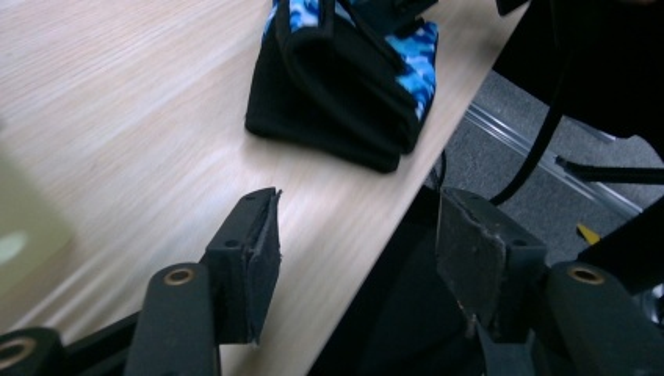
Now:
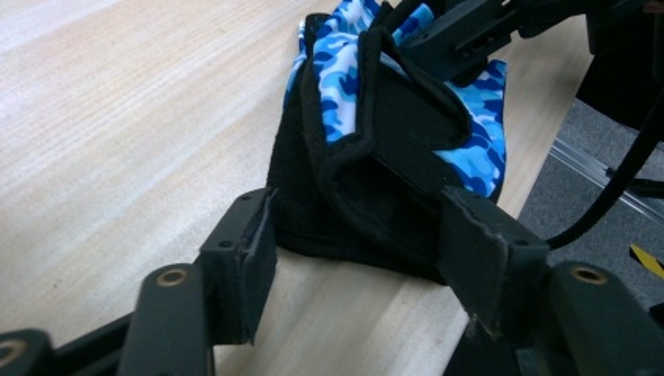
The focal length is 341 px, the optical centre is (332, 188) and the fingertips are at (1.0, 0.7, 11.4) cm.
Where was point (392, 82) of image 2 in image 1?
[345, 27]
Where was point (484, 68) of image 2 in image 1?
[420, 26]
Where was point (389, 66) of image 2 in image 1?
[341, 17]
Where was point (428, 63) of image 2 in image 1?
[374, 16]
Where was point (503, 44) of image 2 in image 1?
[432, 3]
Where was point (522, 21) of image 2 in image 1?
out of view
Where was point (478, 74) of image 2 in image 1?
[415, 30]
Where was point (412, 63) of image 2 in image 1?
[360, 18]
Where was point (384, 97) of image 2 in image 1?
[341, 32]
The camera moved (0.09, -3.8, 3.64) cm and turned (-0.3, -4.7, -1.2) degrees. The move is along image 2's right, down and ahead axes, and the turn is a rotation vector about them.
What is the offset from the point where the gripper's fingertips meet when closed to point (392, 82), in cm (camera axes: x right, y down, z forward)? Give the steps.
Match in image 1: (345, 27)
Lens distortion: small
Without the rotation = (345, 27) rotated by (0.3, 4.7, 1.2) degrees = (377, 24)
Shift in y = 24 - 82 = -58 px
Pixels from centre = 24 - 188 = -164 px
Depth = (focal length * move down - pixels from centre * move ahead) / shift = (341 * (-3.8) - (-164) * 3.64) / (-58) = (-1295.8 - (-596.96)) / (-58) = -698.84 / (-58) = 12.0 cm
Right of the camera = (x - centre x) * depth / focal length = (392 - 332) * 12.0 / 341 = 2.1 cm
Down from the camera = (y - centre y) * depth / focal length = (82 - 188) * 12.0 / 341 = -3.7 cm
From the fingertips = (right, down, depth) - fingertips = (2.1, -3.7, 12.0) - (1.0, 0.7, 11.4) = (1.1, -4.4, 0.6) cm
Between the fingers? no
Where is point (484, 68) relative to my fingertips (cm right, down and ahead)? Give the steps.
Match in image 1: (420, 26)
Lens distortion: small
Without the rotation = (420, 26) rotated by (0.3, 4.7, 1.2) degrees = (454, 22)
Shift in y = 22 - 68 = -46 px
Pixels from centre = 22 - 188 = -166 px
Depth = (focal length * move down - pixels from centre * move ahead) / shift = (341 * (-3.8) - (-166) * 3.64) / (-46) = (-1295.8 - (-604.24)) / (-46) = -691.56 / (-46) = 15.0 cm
Right of the camera = (x - centre x) * depth / focal length = (484 - 332) * 15.0 / 341 = 6.7 cm
Down from the camera = (y - centre y) * depth / focal length = (68 - 188) * 15.0 / 341 = -5.3 cm
From the fingertips = (right, down, depth) - fingertips = (6.7, -5.3, 15.0) - (1.0, 0.7, 11.4) = (5.7, -6.0, 3.6) cm
Between the fingers? no
